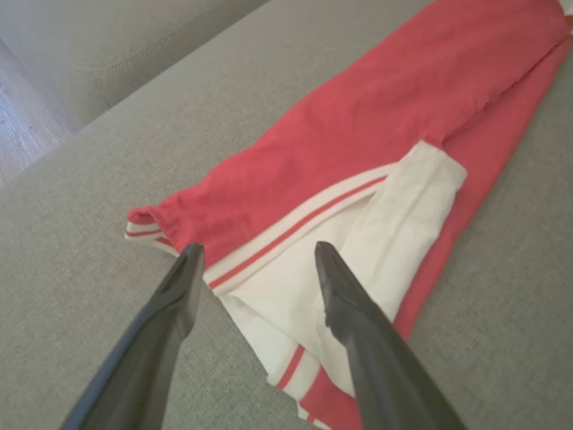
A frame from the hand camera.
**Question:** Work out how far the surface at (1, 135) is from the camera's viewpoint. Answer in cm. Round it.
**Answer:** Roughly 84 centimeters.

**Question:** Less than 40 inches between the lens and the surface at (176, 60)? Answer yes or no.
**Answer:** Yes.

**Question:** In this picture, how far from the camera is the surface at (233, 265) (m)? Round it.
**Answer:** Roughly 0.16 meters.

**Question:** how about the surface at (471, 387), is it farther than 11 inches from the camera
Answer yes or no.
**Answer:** No.

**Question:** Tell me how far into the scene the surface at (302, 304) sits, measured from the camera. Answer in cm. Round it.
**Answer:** Roughly 15 centimeters.

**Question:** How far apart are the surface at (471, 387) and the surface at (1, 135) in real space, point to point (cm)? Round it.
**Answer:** Roughly 127 centimeters.

